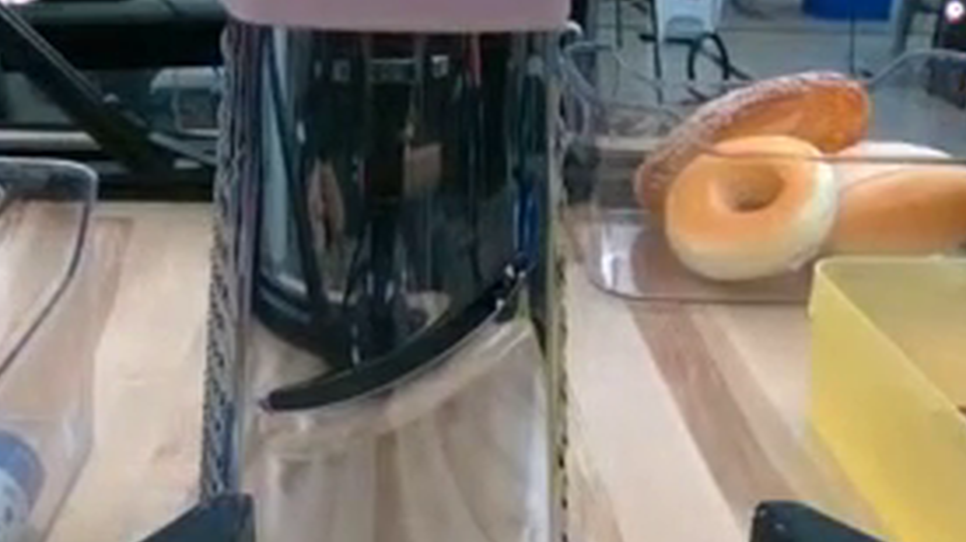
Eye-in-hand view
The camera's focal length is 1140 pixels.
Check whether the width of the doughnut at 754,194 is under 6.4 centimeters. No.
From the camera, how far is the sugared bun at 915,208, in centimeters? That's 60.5 centimeters.
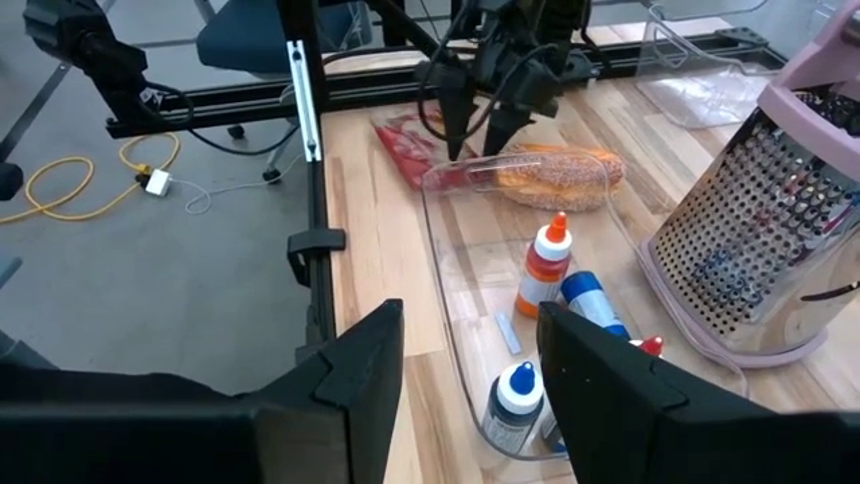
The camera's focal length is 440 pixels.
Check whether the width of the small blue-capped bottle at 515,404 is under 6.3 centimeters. Yes.
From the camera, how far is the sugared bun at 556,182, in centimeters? That's 46.7 centimeters.
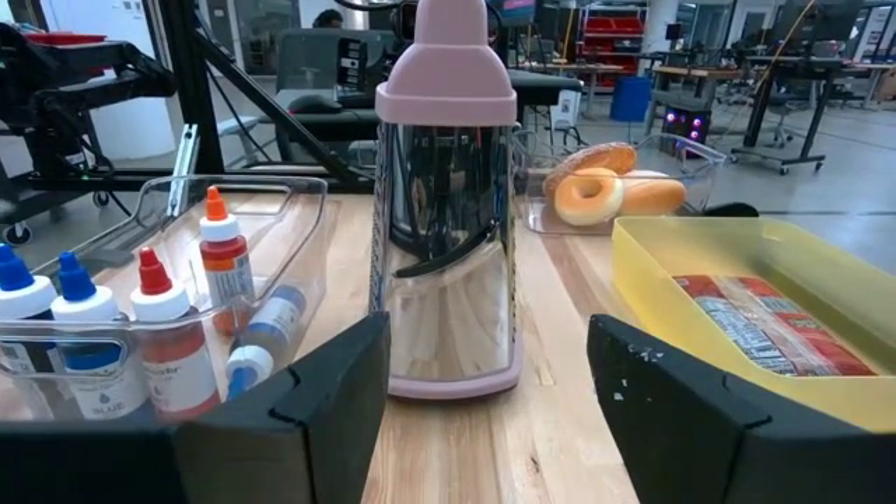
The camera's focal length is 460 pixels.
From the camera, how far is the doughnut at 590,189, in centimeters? That's 60.6 centimeters.
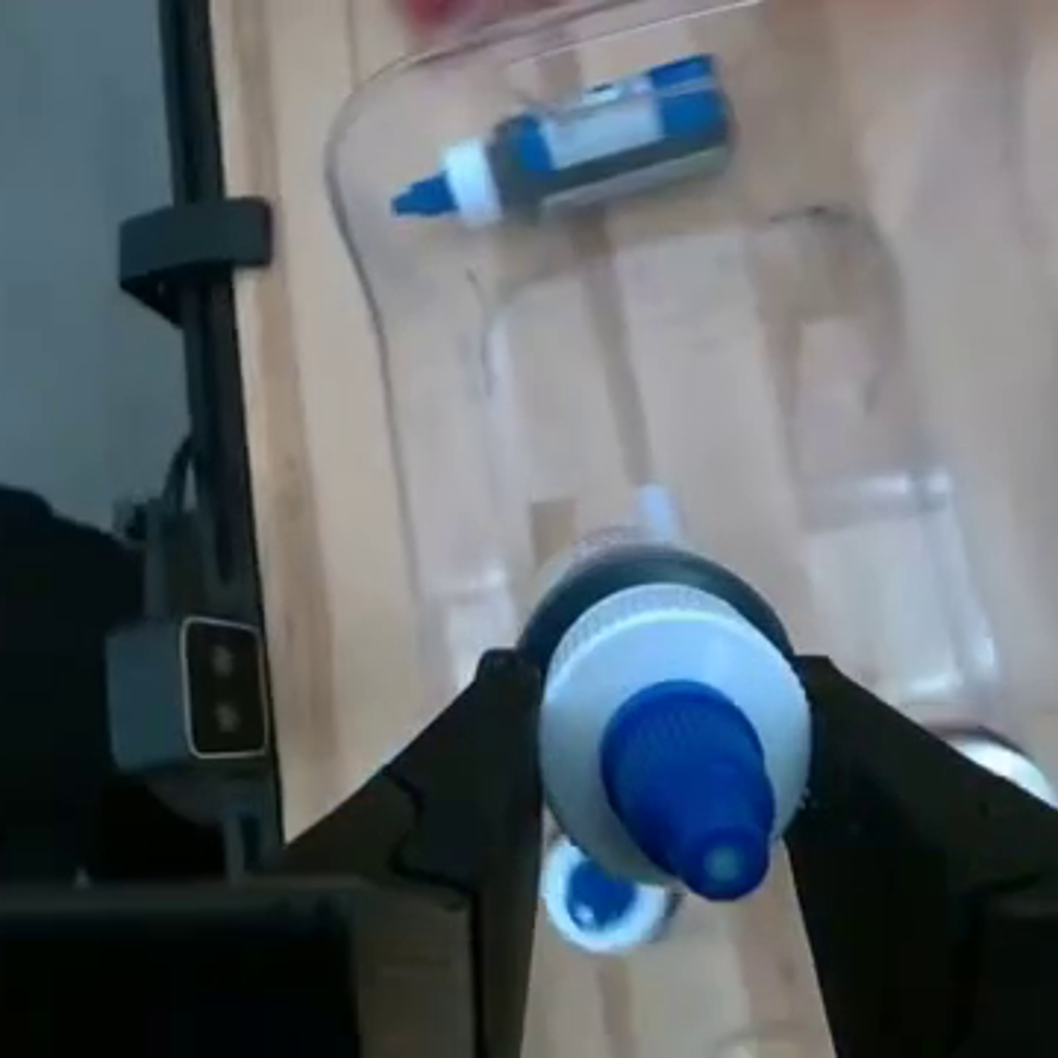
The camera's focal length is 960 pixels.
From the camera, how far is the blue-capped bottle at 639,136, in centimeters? That's 30.8 centimeters.
